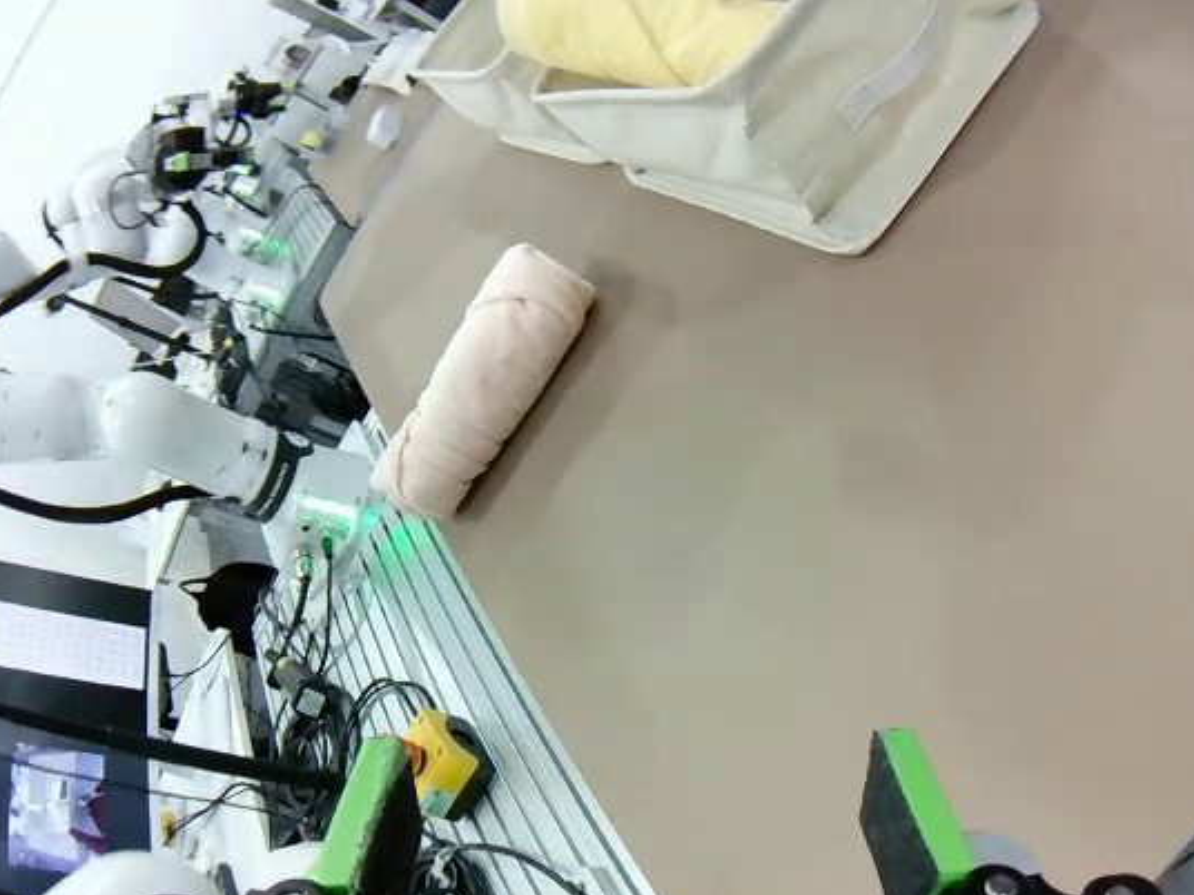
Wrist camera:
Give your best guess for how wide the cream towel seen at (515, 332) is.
0.072 metres
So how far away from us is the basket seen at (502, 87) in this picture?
0.568 metres
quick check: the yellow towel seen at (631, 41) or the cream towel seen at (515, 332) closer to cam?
The yellow towel
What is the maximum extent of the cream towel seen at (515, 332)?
0.211 metres
